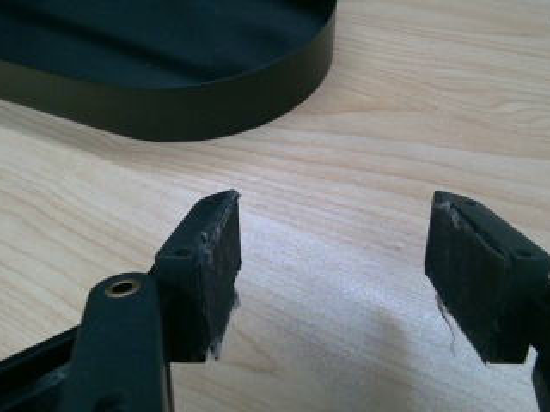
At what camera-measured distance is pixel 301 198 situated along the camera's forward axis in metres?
0.150

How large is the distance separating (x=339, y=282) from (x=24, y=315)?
0.344 feet

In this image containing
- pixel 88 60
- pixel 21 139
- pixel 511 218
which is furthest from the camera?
pixel 88 60

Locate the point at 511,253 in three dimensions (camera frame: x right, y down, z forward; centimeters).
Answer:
(4.4, 0.9, 6.5)

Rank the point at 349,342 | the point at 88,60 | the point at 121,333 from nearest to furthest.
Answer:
the point at 121,333
the point at 349,342
the point at 88,60

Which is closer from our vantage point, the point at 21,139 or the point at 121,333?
the point at 121,333

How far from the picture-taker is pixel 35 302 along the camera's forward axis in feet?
0.430

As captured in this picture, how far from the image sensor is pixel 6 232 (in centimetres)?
14.9

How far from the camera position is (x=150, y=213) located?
15.0cm

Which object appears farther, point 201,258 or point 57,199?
point 57,199

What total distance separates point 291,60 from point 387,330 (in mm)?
114

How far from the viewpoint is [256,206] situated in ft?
0.488

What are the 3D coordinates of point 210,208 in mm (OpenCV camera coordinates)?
(-15, 1, 91)

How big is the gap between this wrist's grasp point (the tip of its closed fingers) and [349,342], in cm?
3.7

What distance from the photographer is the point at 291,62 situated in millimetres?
160

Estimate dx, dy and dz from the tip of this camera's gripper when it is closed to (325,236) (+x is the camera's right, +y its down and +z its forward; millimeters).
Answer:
(2, 5, 28)

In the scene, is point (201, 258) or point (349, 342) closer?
point (201, 258)

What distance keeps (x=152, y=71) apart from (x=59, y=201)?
0.277 feet

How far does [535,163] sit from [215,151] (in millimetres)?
140

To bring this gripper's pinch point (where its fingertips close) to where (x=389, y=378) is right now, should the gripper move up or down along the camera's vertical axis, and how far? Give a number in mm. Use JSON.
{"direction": "down", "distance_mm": 45}

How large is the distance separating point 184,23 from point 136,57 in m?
0.040

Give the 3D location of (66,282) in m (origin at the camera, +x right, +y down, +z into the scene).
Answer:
(-0.072, 0.027, 0.135)

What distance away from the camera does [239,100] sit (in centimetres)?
15.8

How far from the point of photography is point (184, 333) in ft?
0.243

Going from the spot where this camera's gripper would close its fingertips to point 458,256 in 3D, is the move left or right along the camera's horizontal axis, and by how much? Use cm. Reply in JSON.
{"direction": "right", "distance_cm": 2.4}

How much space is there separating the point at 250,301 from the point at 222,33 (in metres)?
0.162

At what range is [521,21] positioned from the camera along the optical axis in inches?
8.61
